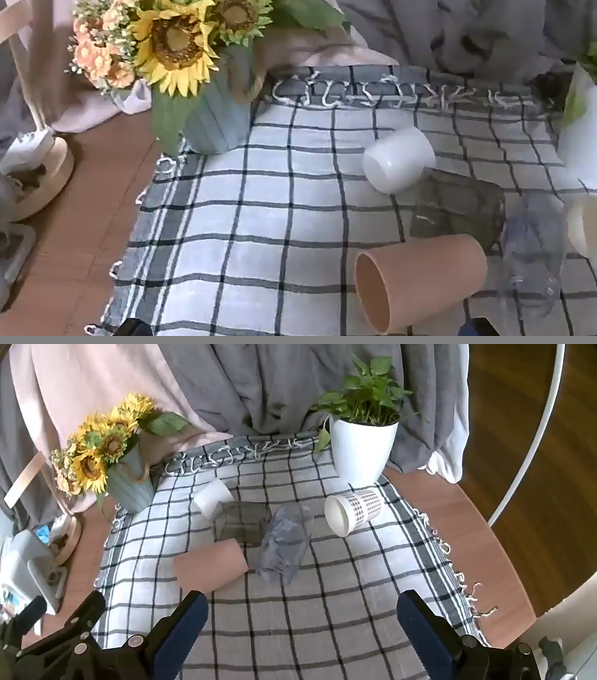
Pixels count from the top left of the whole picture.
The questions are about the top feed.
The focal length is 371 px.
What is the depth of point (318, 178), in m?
0.457
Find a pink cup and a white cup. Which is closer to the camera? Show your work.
Pink cup: at (421, 282), depth ≈ 28.3 cm
White cup: at (399, 158), depth ≈ 39.3 cm
Depths: 28.3 < 39.3
Closer: pink cup
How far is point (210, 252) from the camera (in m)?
0.388
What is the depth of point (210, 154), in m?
0.503
